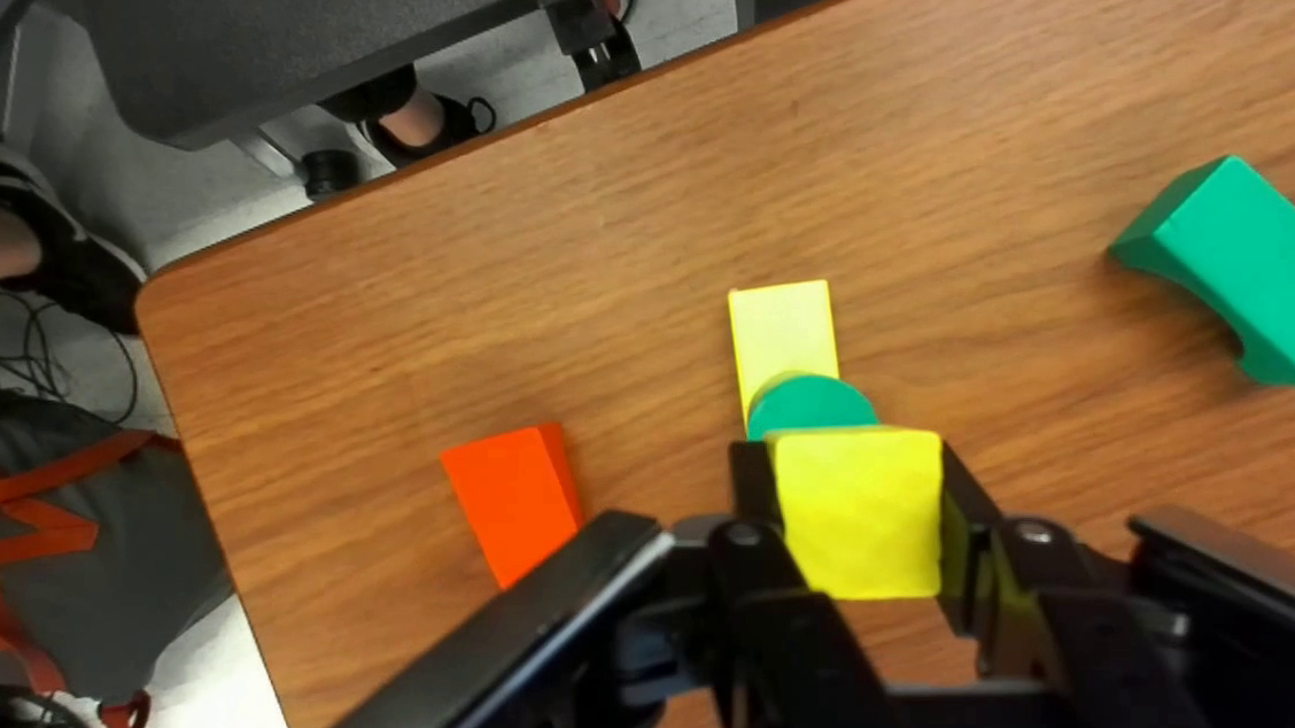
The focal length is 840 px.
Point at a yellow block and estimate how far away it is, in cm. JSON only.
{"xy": [859, 475], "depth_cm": 15.8}
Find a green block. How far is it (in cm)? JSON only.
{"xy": [1220, 238], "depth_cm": 22.1}
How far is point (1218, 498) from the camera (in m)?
0.254
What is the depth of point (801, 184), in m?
0.259
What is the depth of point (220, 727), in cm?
111.1
